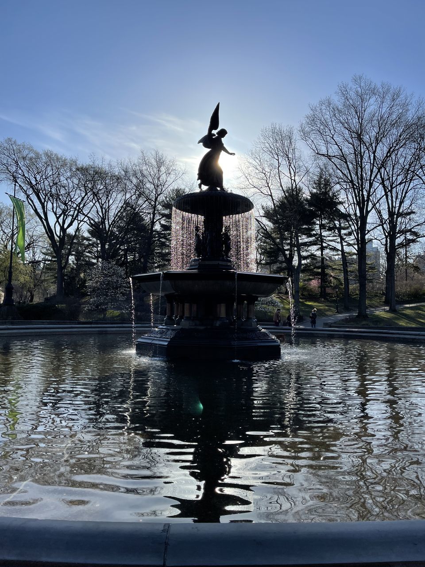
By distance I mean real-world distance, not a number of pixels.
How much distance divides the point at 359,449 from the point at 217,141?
1436 centimetres

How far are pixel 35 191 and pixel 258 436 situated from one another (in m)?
44.0

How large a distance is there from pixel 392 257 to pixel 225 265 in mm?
28346

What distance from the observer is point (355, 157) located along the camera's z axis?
33.2 metres

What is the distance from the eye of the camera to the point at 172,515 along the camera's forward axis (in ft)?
10.3

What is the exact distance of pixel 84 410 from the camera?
6.52 metres

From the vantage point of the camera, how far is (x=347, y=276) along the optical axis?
51.0 metres

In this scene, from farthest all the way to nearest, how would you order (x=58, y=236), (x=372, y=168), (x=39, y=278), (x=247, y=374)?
1. (x=39, y=278)
2. (x=58, y=236)
3. (x=372, y=168)
4. (x=247, y=374)

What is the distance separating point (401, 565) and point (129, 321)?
3156 centimetres

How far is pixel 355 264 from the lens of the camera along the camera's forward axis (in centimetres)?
5706

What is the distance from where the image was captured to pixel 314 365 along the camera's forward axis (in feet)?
39.3

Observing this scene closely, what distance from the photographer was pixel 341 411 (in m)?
6.61

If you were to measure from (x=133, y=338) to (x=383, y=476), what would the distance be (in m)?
18.1

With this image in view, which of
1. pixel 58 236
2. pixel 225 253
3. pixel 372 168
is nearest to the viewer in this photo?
pixel 225 253

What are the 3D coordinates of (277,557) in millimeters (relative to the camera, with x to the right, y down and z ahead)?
(355, 1499, 2328)

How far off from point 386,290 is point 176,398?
52601 mm

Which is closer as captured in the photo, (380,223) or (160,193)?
(380,223)

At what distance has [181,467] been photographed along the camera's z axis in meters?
4.18

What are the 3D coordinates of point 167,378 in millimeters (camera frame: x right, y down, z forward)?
(-1031, 2167, 9656)

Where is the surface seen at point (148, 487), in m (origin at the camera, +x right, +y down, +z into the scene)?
(-0.56, 1.76, 3.68)

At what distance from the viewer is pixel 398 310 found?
4200cm

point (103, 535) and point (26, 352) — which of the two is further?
point (26, 352)

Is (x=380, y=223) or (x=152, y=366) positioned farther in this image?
(x=380, y=223)
